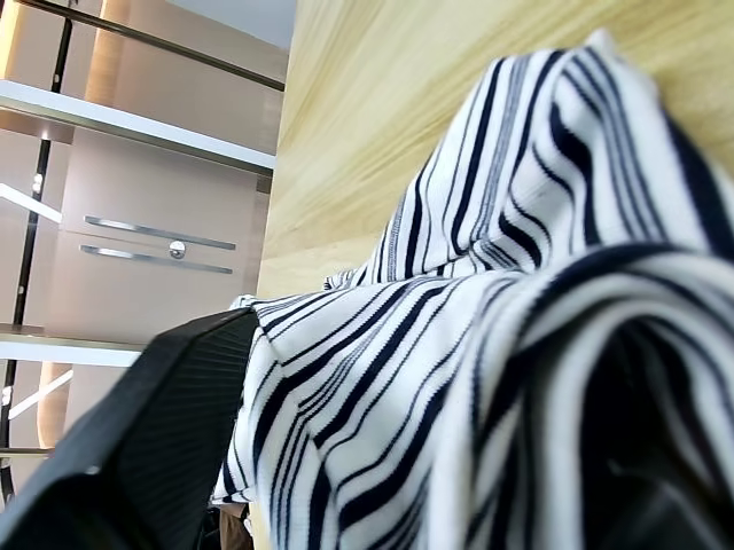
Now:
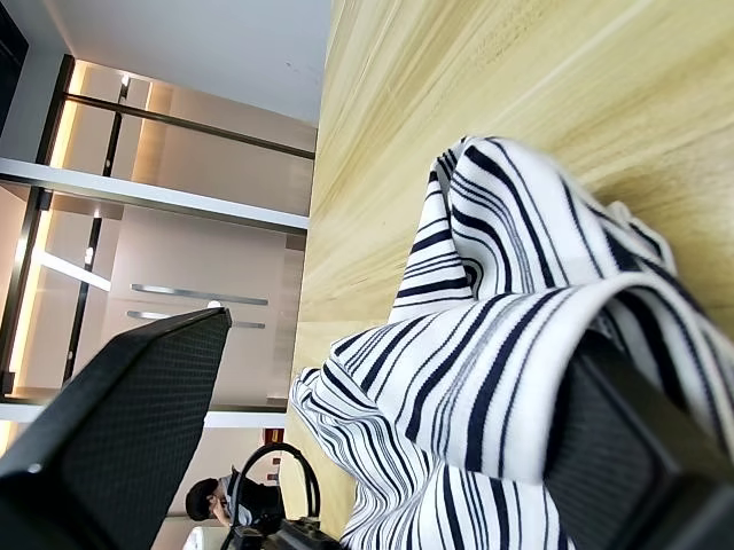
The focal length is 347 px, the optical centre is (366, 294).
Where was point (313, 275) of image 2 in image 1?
[278, 207]
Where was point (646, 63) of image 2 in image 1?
out of view
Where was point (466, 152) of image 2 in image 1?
moved
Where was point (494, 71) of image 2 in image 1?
out of view
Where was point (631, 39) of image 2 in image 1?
out of view
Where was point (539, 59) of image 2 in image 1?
out of view
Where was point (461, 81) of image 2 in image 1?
out of view
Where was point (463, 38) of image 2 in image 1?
out of view
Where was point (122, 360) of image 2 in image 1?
on the gripper
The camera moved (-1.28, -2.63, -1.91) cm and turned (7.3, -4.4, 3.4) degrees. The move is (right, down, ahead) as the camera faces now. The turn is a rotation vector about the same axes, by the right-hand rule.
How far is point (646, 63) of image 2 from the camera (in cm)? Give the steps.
Same point in image 1: out of view, so can't triangulate
Depth by eye ≈ 9.5 cm
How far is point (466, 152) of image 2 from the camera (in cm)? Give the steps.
Same point in image 1: it moved, so can't triangulate
Depth by eye ≈ 11.2 cm
